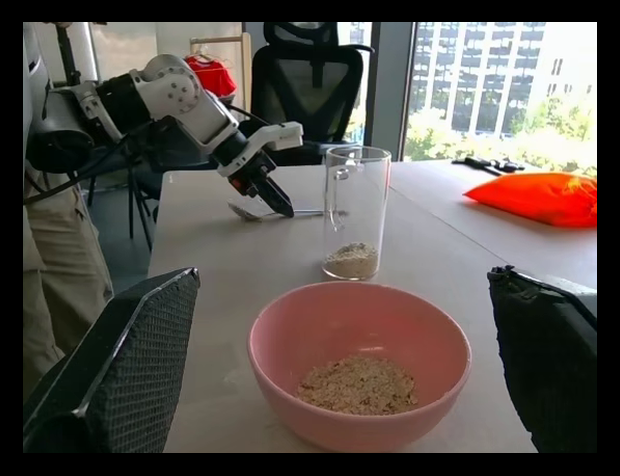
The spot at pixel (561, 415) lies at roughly 7.0 cm from the camera.
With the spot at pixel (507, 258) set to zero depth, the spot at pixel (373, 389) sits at -20.4 cm.
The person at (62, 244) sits 88.4 cm from the camera.
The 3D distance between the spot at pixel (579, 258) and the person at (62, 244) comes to 94.8 cm.
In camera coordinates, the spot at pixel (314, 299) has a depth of 31.2 cm.
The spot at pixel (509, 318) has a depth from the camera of 8.7 cm.
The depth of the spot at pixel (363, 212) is 42.3 cm.
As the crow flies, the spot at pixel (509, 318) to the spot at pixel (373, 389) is 20.6 cm.
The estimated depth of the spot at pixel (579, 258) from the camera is 48.4 cm.
